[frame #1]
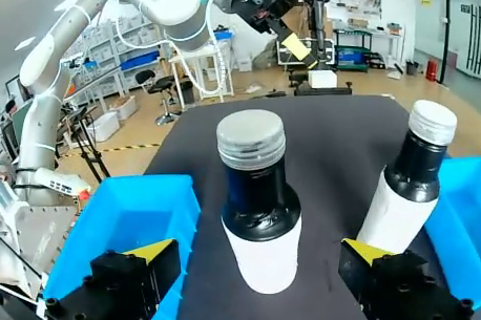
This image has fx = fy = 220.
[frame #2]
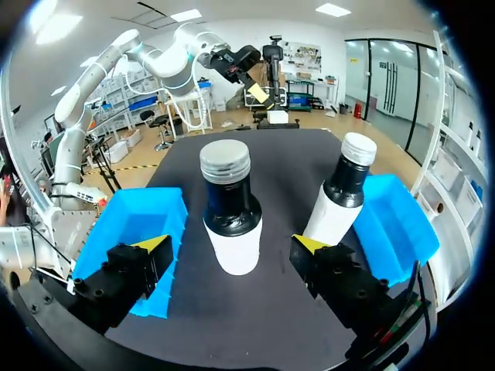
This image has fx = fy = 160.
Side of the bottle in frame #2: right.
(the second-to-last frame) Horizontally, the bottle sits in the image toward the right.
